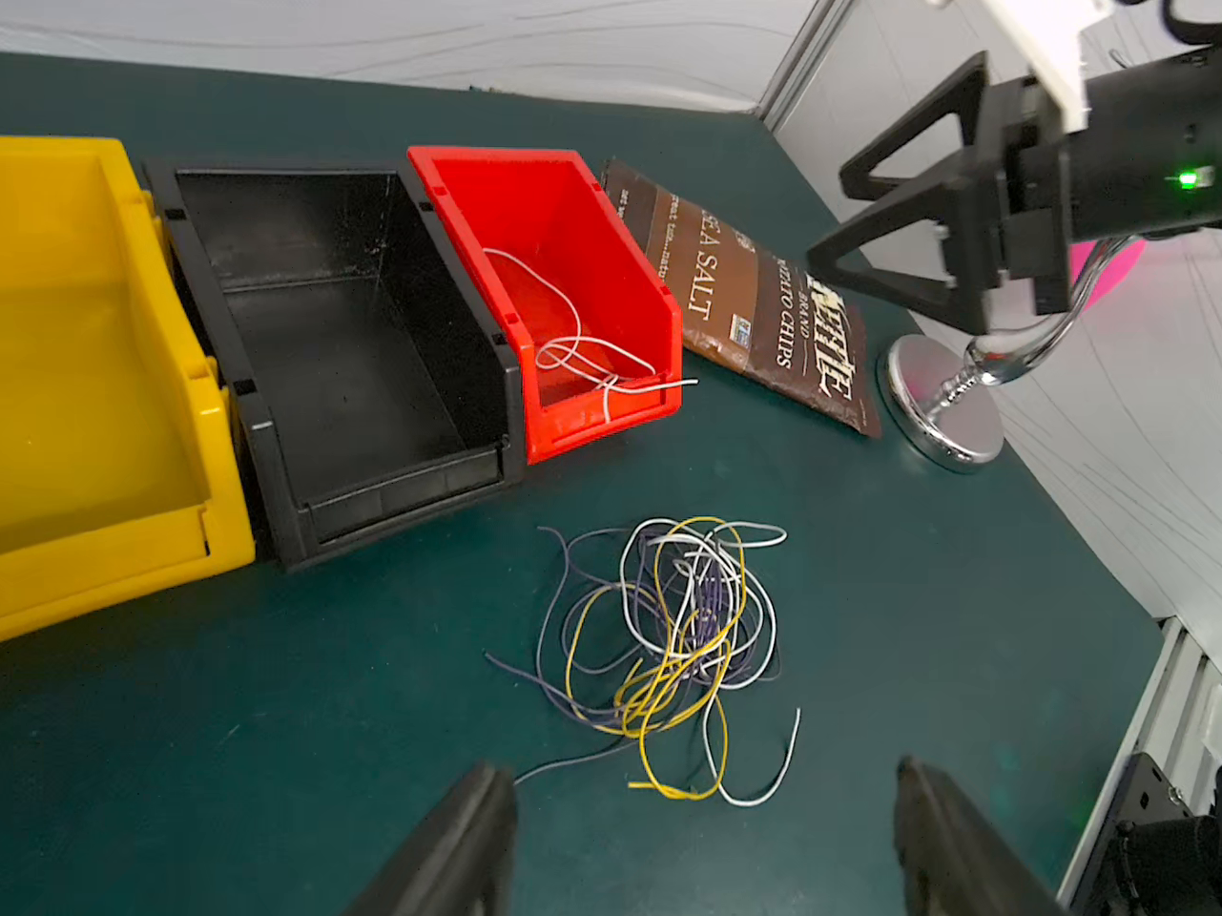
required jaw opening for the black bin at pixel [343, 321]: 11.7cm.
